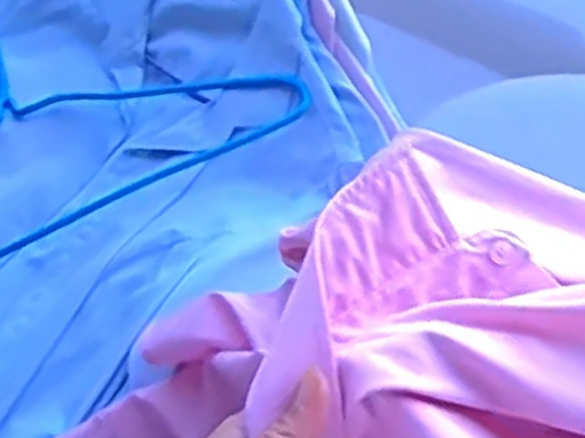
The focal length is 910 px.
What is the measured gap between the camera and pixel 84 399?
630 mm

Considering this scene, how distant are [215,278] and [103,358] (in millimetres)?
96

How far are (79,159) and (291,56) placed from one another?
0.605 ft

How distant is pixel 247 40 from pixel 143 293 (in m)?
0.205

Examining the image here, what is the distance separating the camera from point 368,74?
687 mm

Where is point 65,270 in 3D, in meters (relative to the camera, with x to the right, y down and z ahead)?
(-0.160, 0.037, 0.685)

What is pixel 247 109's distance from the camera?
69.4 centimetres

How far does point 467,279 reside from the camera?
40.9cm

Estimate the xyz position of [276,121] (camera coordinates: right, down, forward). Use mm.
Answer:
(-10, -72, 683)

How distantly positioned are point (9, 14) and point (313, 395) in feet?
1.813

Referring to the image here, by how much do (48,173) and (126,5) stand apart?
5.74 inches

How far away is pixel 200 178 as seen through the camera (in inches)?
27.05

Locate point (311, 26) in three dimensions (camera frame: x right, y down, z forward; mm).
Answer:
(16, -143, 682)

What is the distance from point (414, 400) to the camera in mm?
350

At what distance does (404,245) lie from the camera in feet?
1.308

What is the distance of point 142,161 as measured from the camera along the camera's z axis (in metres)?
0.713

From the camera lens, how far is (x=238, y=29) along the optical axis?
709 millimetres

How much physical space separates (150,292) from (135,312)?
1.8cm
